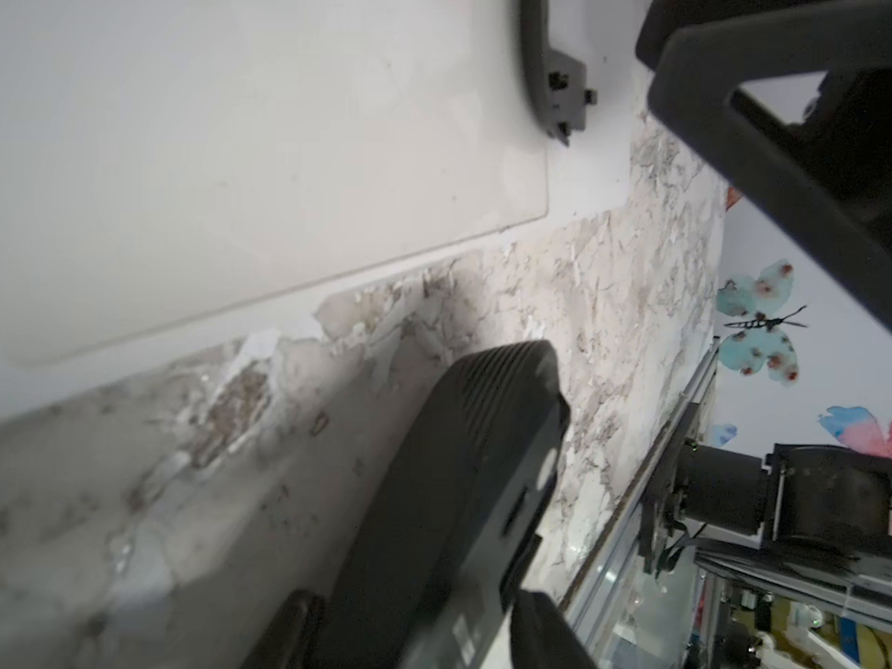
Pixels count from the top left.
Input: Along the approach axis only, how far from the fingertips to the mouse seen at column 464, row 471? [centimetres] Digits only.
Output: 0.6
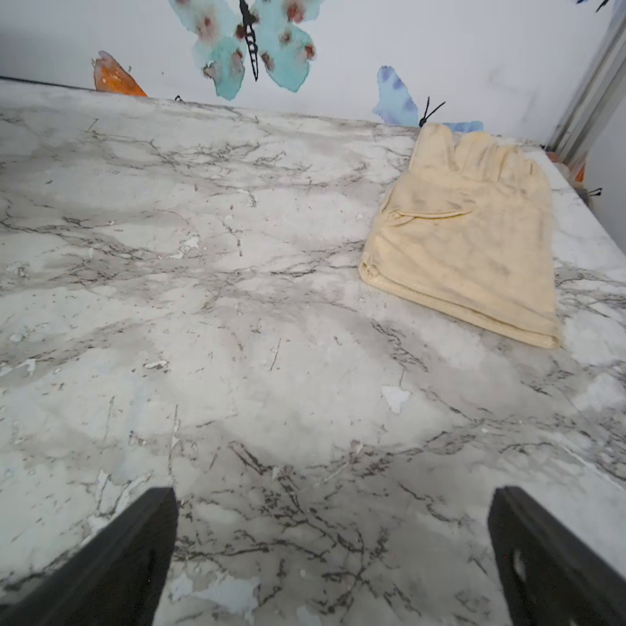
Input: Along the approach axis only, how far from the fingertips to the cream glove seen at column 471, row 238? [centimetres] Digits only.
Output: 19.9
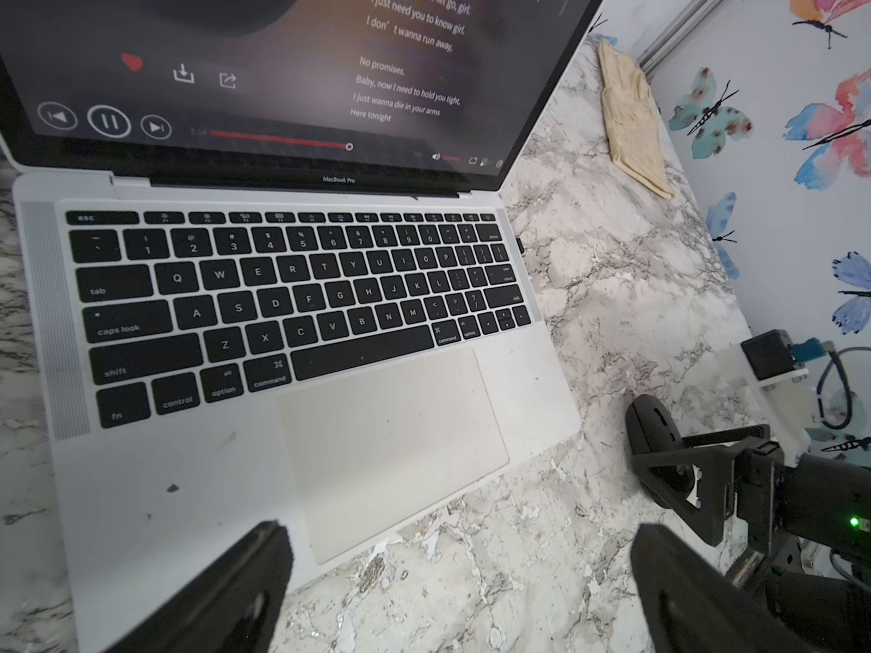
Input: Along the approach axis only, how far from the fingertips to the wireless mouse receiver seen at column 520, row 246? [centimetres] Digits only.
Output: 28.6
